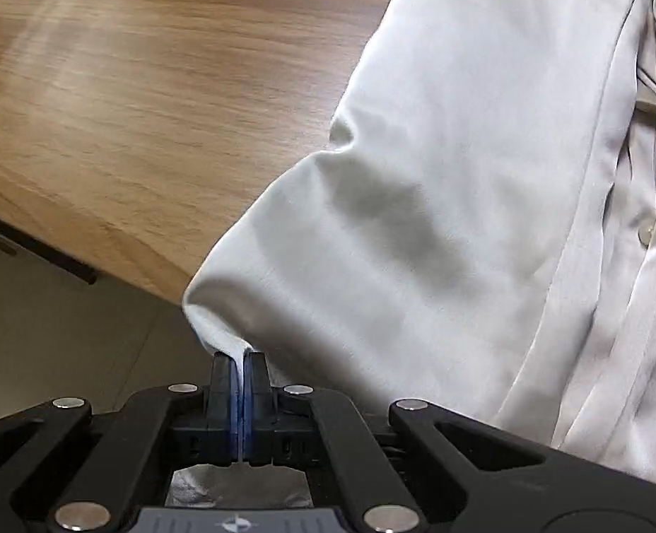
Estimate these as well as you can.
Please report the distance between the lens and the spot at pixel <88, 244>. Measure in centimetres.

21.9 centimetres from the camera.

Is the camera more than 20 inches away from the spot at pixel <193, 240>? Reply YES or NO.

NO

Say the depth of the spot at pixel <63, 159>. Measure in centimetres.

Estimated at 23.6 centimetres.

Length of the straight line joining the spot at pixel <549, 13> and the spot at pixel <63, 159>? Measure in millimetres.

About 242 millimetres.

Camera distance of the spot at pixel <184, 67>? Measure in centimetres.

24.0 centimetres from the camera.

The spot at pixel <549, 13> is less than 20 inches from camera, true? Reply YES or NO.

YES

